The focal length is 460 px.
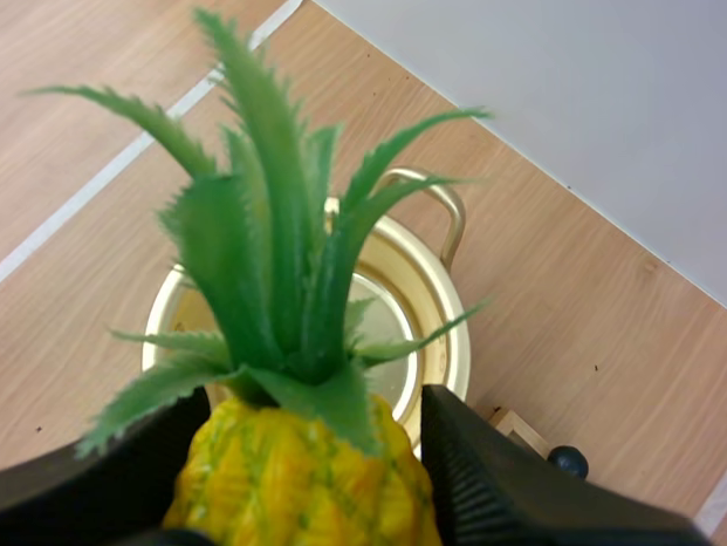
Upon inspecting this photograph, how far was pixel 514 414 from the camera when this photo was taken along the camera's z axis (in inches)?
10.32

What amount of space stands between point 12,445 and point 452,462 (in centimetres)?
32.7

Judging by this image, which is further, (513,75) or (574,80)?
(513,75)

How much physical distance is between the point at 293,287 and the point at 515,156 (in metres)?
0.284

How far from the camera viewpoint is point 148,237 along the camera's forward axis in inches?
12.93

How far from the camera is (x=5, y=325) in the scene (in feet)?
1.036

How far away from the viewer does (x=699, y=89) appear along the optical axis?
23.6 centimetres

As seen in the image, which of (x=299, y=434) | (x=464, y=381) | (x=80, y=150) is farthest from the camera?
(x=80, y=150)

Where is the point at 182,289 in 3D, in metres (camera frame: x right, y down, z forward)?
(-0.097, 0.009, 0.243)

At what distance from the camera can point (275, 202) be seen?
3.48 inches

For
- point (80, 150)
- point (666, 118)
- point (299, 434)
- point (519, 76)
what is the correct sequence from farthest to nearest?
1. point (80, 150)
2. point (519, 76)
3. point (666, 118)
4. point (299, 434)

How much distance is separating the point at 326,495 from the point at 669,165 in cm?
28.2

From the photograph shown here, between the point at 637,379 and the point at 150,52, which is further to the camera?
the point at 150,52

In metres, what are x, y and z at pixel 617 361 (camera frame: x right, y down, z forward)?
(0.165, 0.057, 0.290)

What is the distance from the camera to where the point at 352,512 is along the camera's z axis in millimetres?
79

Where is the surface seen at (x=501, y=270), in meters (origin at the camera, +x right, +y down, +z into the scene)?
(0.095, -0.002, 0.310)

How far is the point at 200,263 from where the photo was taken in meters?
0.084

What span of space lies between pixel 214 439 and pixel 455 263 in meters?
0.245

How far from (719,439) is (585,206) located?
168 millimetres

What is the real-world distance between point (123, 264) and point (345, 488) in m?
0.299

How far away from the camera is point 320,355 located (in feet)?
0.329

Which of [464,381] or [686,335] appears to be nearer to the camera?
[464,381]

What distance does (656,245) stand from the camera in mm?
302
